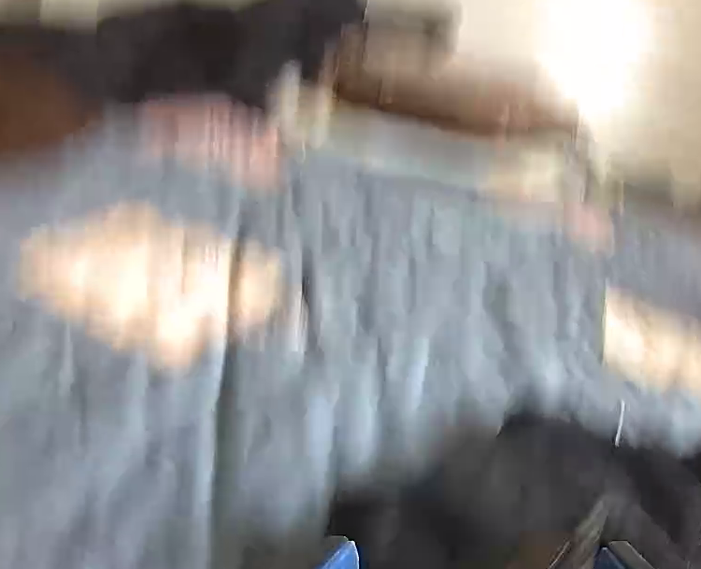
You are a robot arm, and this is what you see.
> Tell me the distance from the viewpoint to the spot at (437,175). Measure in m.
1.073 m
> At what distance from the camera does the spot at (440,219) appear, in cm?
85.6 cm
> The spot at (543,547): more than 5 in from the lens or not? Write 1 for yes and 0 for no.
1
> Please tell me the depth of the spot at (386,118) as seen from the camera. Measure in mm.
1130 mm
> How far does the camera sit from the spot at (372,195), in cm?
87.4 cm
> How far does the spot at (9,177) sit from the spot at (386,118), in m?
0.646 m
